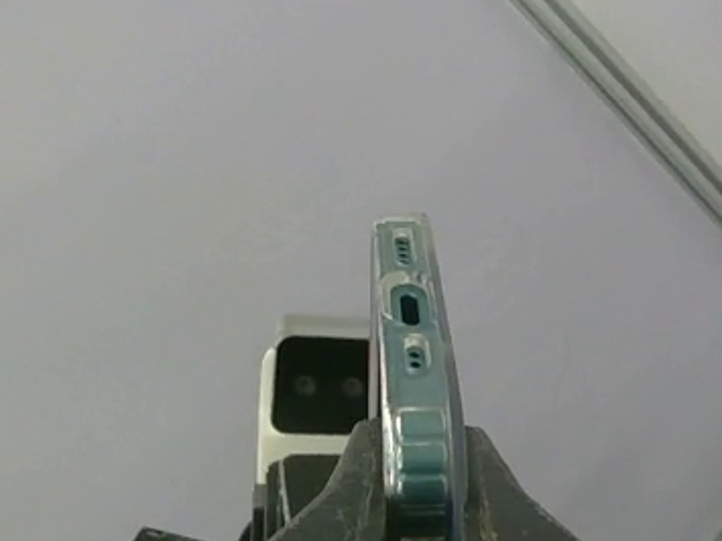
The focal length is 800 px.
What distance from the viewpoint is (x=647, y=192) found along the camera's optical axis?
76.6cm

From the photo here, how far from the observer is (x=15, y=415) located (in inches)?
26.53

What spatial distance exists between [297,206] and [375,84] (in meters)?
0.14

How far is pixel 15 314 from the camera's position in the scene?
68.4 cm

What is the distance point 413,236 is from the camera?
5.59 inches

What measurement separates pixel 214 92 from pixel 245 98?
26 millimetres

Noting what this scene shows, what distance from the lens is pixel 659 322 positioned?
75.2cm

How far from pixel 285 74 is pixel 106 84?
15.2 cm

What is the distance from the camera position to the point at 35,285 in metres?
0.69

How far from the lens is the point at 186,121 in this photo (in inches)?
28.38

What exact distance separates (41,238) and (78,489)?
0.21 meters

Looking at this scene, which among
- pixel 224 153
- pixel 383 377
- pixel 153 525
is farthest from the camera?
pixel 224 153

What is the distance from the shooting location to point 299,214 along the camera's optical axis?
724mm

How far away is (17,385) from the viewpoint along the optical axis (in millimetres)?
677

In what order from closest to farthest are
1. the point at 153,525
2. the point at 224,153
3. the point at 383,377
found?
the point at 383,377
the point at 153,525
the point at 224,153

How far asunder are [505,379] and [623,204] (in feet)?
0.69

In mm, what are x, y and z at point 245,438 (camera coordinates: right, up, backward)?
(-99, -146, -694)

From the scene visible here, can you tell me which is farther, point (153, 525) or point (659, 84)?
point (659, 84)

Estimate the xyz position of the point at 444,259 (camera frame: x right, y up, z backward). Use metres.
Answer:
(0.078, 0.010, -0.736)

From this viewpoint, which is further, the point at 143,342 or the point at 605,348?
the point at 605,348

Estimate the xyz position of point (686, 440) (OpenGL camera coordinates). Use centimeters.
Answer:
(31.8, -16.6, -74.0)

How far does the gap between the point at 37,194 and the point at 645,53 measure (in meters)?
0.55

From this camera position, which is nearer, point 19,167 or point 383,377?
point 383,377
